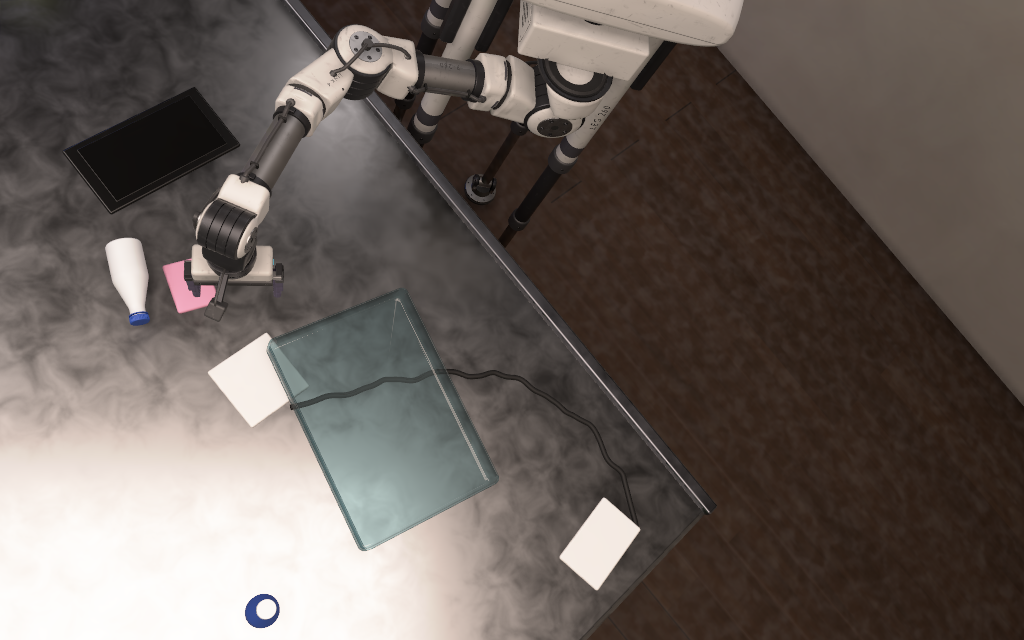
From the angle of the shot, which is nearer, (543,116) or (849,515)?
(543,116)

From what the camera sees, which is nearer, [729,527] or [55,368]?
[55,368]

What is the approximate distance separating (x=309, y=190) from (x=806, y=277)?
1.907 metres

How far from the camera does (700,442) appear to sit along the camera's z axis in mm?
2669

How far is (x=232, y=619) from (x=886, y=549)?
210.1 centimetres

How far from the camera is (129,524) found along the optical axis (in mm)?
1383

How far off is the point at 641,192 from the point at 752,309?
0.516 metres

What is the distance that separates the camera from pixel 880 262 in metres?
3.126

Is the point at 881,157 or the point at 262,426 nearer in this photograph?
the point at 262,426

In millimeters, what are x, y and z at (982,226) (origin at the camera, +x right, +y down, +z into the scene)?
(1485, -295, 2847)

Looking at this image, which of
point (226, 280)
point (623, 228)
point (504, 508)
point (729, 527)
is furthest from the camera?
point (623, 228)

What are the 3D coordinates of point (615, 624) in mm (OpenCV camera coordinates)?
(276, 813, 2407)

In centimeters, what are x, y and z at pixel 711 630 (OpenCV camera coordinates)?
(55.1, 85.7, 248.9)

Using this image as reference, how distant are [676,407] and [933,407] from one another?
0.963m

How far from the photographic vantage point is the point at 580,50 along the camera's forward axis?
143.9 centimetres

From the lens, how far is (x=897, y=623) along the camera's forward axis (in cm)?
268.5

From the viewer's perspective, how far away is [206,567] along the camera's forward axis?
139.8 centimetres

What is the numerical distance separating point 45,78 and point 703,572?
6.594 ft

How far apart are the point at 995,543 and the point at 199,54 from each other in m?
2.739

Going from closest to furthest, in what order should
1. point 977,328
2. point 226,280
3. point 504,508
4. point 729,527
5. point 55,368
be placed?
1. point 226,280
2. point 55,368
3. point 504,508
4. point 729,527
5. point 977,328

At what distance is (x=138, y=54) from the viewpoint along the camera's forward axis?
163.6 cm

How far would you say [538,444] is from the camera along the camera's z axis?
164.0 centimetres

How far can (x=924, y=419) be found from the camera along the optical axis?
116.75 inches
